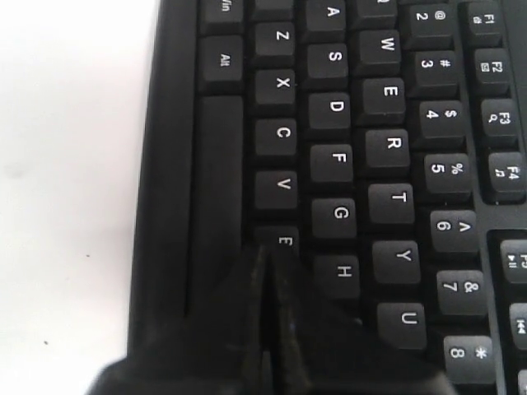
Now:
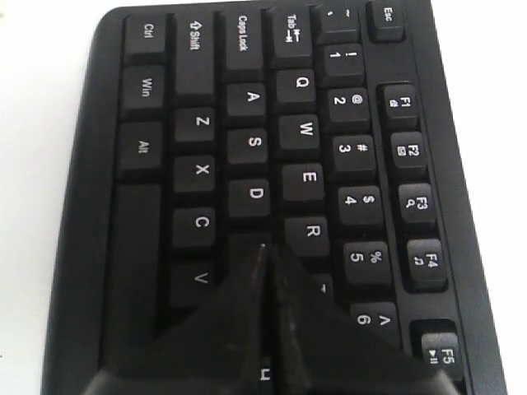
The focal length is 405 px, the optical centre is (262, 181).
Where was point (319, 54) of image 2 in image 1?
out of view
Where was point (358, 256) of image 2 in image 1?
[439, 168]
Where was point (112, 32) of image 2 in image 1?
out of view
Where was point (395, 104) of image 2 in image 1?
[478, 22]
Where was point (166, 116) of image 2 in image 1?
[246, 31]
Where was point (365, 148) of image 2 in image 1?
[447, 65]
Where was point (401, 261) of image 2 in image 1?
[481, 174]
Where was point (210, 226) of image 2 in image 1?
[292, 137]
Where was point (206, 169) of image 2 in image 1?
[286, 82]
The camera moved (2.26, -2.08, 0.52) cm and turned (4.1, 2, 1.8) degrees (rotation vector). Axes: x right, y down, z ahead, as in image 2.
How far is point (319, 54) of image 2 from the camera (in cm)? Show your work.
Same point in image 1: out of view, so can't triangulate
Depth ≈ 15.9 cm
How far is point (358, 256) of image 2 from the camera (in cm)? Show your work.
Same point in image 1: (439, 168)
Lens distortion: small
With the camera's turn undone = (439, 168) rotated by (-4.1, -2, -1.8) degrees = (422, 192)
Parallax in x = 422 − 358 = 64 px
Pixels from centre = 422 − 262 = 160 px
Depth = (focal length × move right − pixels from centre × move ahead) ÷ parallax = (405 × 2.26 − 160 × 0.52) ÷ 64 = (915.3 − 83.2) ÷ 64 = 832.1 ÷ 64 = 13.0 cm
